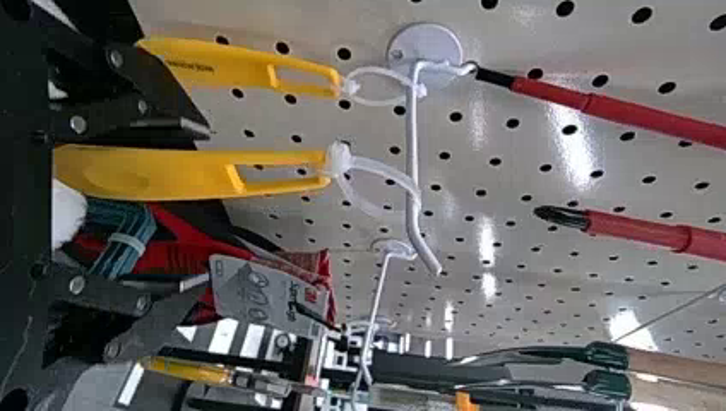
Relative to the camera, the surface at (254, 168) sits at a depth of 24.3 cm.
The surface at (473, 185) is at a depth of 23.3 cm.
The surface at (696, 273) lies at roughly 28.9 cm from the camera.
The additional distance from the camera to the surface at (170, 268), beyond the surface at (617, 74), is 10.1 cm.
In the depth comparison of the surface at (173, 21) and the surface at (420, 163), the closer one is the surface at (173, 21).
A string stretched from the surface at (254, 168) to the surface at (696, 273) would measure 34.6 cm.
